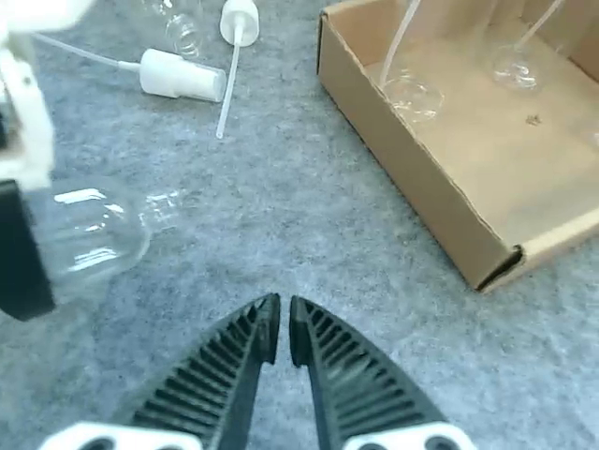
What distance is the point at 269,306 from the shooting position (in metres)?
0.125

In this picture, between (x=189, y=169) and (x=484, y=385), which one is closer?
(x=484, y=385)

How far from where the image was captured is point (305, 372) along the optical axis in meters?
0.165

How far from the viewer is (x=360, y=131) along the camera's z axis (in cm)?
22.0

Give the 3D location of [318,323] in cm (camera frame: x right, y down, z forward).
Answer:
(0.2, 2.7, 11.4)

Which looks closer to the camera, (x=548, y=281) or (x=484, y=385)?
(x=484, y=385)

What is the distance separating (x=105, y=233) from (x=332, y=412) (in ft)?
0.493

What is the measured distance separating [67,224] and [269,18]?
17.9 cm

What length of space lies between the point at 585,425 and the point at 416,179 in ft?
0.377

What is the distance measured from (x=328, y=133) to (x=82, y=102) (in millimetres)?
137

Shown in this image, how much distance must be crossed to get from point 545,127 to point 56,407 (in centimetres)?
26.4

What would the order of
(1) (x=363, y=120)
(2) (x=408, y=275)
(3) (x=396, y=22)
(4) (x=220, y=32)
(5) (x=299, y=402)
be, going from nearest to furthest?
(5) (x=299, y=402)
(2) (x=408, y=275)
(1) (x=363, y=120)
(3) (x=396, y=22)
(4) (x=220, y=32)

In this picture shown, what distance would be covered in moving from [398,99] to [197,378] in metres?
0.193

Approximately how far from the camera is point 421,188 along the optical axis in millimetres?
186

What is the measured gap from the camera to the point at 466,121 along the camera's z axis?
232 millimetres

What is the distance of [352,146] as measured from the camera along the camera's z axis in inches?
8.79

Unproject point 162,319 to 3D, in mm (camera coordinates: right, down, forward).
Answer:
(-61, 38, 174)

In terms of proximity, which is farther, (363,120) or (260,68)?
(260,68)

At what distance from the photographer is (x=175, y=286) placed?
18.1 centimetres

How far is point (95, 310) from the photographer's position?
175 mm

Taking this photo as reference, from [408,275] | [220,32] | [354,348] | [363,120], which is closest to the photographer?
[354,348]

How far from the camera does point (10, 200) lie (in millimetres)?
107

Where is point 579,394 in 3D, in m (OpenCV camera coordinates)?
(0.105, 0.065, 0.164)
